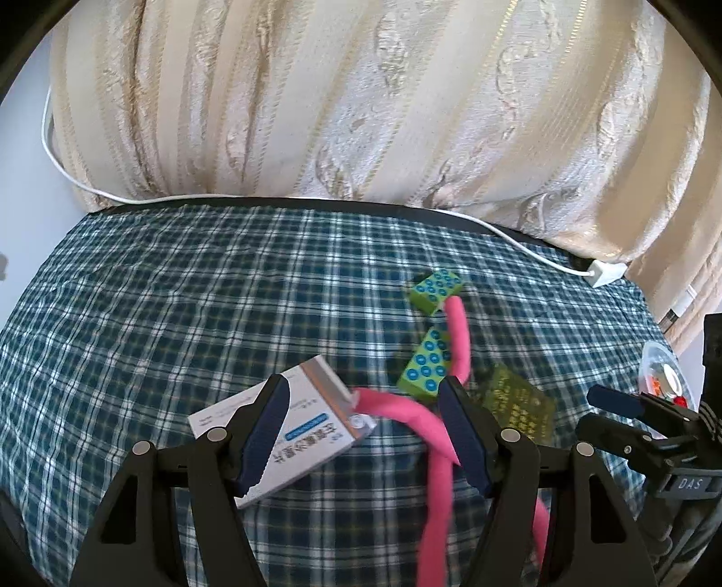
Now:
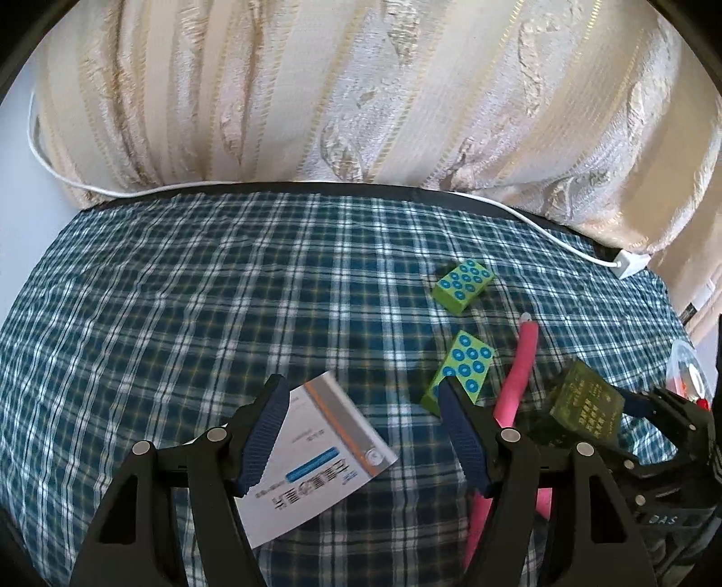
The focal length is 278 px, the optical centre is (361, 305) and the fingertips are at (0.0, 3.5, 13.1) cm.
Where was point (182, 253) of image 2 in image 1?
[192, 258]
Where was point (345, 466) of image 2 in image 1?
[333, 428]
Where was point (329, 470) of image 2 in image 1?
[320, 431]
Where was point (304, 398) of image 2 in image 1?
[300, 375]
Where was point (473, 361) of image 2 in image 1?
[442, 351]
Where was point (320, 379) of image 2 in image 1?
[313, 360]
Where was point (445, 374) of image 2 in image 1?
[417, 361]
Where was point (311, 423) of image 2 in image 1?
[305, 394]
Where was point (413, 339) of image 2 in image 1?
[391, 334]
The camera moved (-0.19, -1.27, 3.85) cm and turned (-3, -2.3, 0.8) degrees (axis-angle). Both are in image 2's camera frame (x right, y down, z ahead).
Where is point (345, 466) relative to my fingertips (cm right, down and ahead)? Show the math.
In image 1: (333, 428)
Lens distortion: too large to triangulate
Depth ≈ 11.8 cm
Right of the camera ≈ -0.8 cm
Down from the camera ≈ 7.7 cm
Offset = (right, down, depth) - fingertips = (-0.8, 7.7, 11.8) - (0.0, 3.5, 13.1) = (-0.8, 4.2, -1.3) cm
If I closed now, would that point be between the fingertips? no
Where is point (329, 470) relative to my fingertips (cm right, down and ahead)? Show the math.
In image 1: (320, 431)
Lens distortion: too large to triangulate
Depth ≈ 11.5 cm
Right of the camera ≈ -1.5 cm
Down from the camera ≈ 7.8 cm
Offset = (right, down, depth) - fingertips = (-1.5, 7.8, 11.5) - (0.0, 3.5, 13.1) = (-1.5, 4.3, -1.6) cm
If I closed now, would that point be between the fingertips? no
